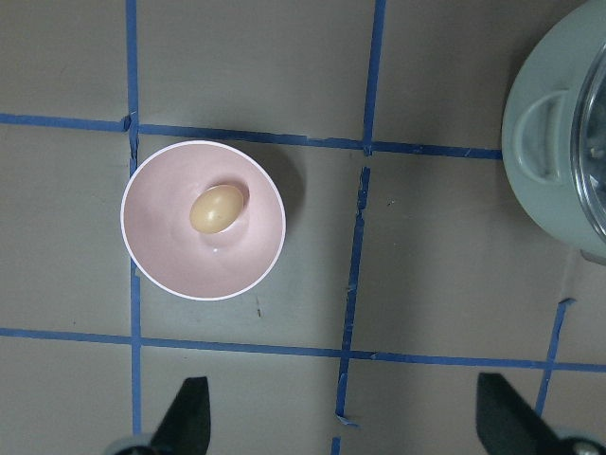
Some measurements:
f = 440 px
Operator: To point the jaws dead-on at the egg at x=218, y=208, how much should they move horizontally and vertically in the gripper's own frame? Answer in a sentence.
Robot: The offset is 0.10 meters left and 0.05 meters up.
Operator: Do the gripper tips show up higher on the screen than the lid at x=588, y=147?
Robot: No.
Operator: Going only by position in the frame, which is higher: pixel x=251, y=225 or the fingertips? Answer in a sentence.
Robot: In the frame, pixel x=251, y=225 appears higher than the fingertips.
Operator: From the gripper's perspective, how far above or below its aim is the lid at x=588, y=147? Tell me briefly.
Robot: A correction of 0.10 meters up.
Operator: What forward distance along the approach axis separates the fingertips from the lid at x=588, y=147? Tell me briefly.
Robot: Something like 0.18 meters.
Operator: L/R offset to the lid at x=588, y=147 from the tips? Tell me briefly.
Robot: Roughly 0.20 meters right.
